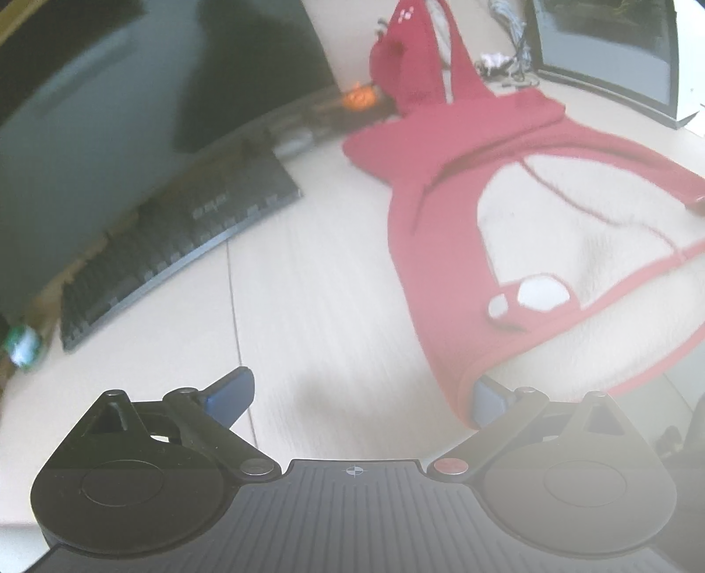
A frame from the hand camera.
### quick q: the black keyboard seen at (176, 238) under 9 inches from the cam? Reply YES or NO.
NO

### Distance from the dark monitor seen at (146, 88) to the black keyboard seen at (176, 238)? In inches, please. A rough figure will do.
9

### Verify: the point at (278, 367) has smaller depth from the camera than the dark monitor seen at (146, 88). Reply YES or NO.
YES

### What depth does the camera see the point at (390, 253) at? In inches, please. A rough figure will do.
11

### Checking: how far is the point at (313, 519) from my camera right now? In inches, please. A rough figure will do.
2

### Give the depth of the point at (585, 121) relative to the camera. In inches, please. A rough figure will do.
14

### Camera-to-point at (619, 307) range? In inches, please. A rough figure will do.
7

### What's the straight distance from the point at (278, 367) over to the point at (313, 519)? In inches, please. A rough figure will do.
8

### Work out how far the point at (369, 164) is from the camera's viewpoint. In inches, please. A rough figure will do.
14

